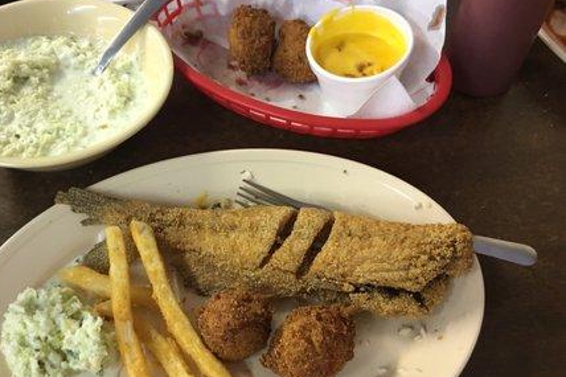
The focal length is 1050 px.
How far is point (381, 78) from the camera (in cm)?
66.9
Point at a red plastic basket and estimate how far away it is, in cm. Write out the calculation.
Location: (294, 115)
Opposite edges: (159, 25), (429, 115)
Apparent span = sqrt((429 - 159)**2 + (115 - 25)**2) = 285 px
Real span ~ 18.5 cm
Depth = focal length * real span / apparent span = 1050 * 18.5 / 285 = 68.2 cm
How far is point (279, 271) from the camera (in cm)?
59.4
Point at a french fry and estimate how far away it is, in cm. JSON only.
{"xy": [132, 340], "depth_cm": 57.6}
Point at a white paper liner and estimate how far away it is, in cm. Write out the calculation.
Location: (308, 11)
Opposite edges: (176, 19), (438, 58)
Apparent span = sqrt((438 - 176)**2 + (58 - 19)**2) = 265 px
Real span ~ 18.8 cm
Depth = focal length * real span / apparent span = 1050 * 18.8 / 265 = 74.5 cm
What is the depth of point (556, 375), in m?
0.59
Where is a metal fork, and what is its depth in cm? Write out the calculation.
Location: (479, 241)
Opposite edges: (238, 191), (534, 257)
Apparent span = sqrt((534 - 238)**2 + (257 - 191)**2) = 303 px
Real span ~ 17.0 cm
Depth = focal length * real span / apparent span = 1050 * 17.0 / 303 = 58.9 cm
